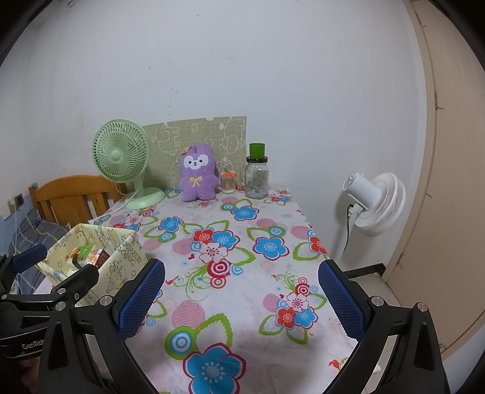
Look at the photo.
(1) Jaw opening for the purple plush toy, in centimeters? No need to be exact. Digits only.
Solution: 12
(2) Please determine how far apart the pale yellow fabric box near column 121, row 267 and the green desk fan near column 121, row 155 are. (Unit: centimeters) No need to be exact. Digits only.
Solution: 39
